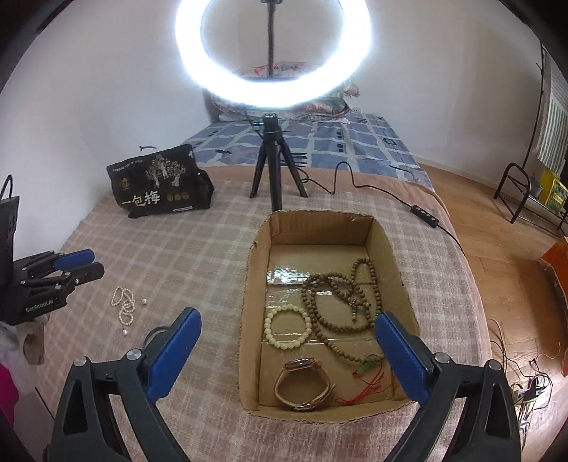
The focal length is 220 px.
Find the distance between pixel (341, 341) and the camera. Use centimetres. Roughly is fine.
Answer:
Approx. 24cm.
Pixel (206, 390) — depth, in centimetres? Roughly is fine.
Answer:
Approx. 20cm.
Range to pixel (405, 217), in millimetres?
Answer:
Approx. 403mm.
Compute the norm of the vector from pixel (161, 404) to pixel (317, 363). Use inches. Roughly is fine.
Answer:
Approx. 8in.
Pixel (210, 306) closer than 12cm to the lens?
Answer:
No.
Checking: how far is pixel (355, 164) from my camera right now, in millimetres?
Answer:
Approx. 604mm.
